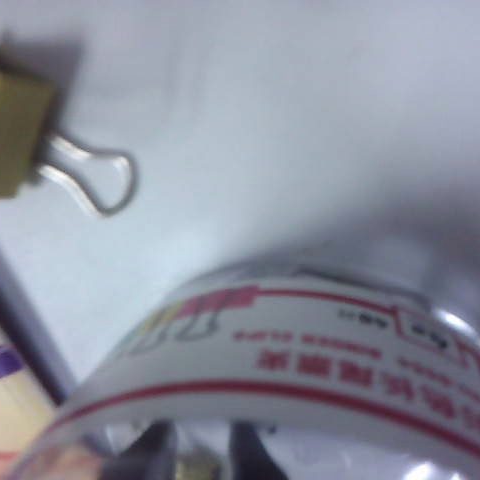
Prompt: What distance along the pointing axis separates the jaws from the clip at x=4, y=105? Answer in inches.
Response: about 0.6 in

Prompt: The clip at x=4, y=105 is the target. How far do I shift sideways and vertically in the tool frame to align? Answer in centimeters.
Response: left by 3.3 cm, up by 6.1 cm

